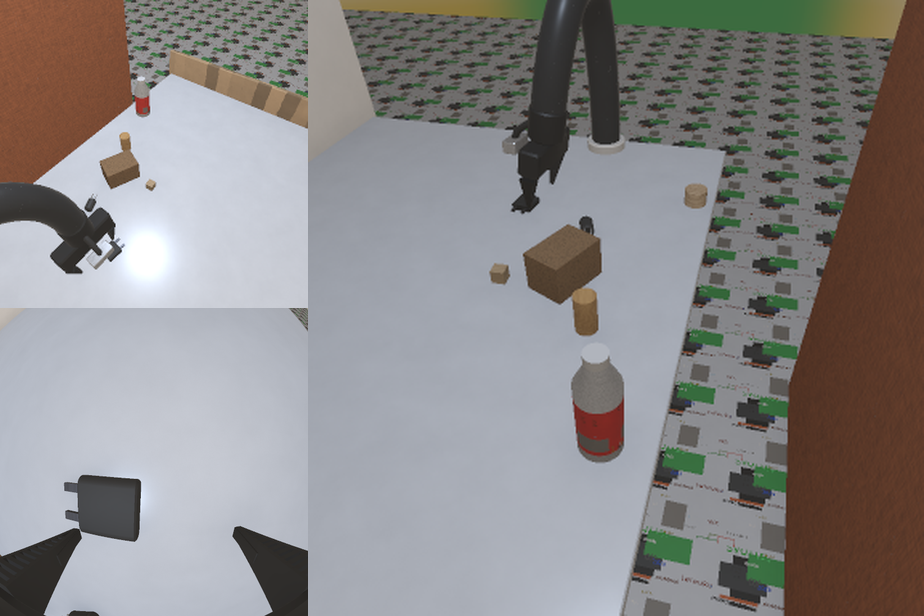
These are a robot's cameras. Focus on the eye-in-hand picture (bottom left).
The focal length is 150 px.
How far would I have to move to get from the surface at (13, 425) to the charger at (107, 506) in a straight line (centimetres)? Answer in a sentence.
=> The distance is about 15.6 cm.
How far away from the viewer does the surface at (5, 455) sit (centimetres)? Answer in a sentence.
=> The surface at (5, 455) sits about 11.6 cm away.
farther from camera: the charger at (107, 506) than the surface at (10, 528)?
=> no
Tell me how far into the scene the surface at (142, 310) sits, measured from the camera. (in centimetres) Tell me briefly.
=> Approximately 10.9 cm.
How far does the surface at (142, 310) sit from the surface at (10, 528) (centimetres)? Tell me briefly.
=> Somewhere around 30.7 cm.
